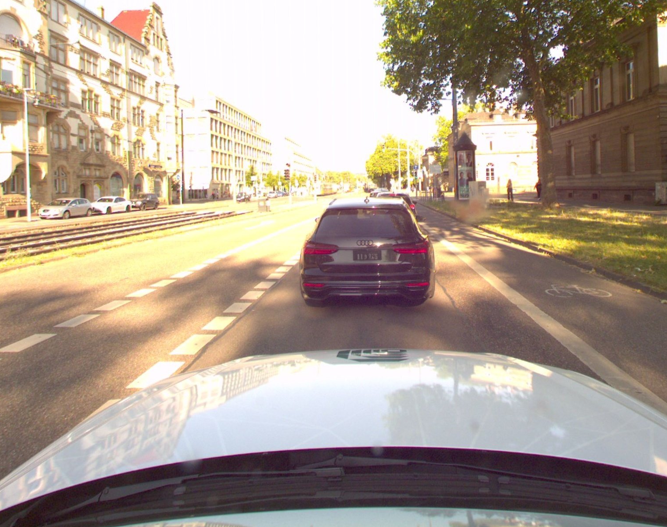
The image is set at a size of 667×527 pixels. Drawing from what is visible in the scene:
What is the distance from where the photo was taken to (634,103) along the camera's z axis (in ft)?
66.2

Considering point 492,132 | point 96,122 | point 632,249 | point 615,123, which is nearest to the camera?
point 632,249

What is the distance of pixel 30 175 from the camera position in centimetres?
3351

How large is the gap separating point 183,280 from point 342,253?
3.71 meters

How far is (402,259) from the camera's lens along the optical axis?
17.4 feet

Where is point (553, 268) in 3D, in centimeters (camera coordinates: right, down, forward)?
(414, 8, 782)

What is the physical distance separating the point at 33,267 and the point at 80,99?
36938 millimetres

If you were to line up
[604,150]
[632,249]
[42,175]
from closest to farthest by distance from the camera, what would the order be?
[632,249], [604,150], [42,175]

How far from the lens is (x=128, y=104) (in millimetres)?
45689

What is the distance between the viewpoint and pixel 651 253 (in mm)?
7681

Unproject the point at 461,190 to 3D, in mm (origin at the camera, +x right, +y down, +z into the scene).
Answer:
(9167, -5122, 29109)

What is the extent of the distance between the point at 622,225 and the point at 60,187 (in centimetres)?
4065

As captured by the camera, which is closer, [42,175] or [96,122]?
[42,175]

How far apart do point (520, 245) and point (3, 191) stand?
116 ft

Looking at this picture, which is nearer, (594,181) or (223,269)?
(223,269)

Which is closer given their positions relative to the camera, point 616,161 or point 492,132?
point 616,161

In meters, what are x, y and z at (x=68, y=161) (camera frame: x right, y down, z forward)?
(-22.62, -8.91, 37.67)

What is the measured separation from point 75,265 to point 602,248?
36.0ft

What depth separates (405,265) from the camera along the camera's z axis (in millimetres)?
5319

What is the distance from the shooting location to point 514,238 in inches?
466

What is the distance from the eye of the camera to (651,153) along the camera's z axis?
1951 centimetres

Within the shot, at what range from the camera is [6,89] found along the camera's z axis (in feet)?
95.8

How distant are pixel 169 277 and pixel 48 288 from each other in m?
1.76
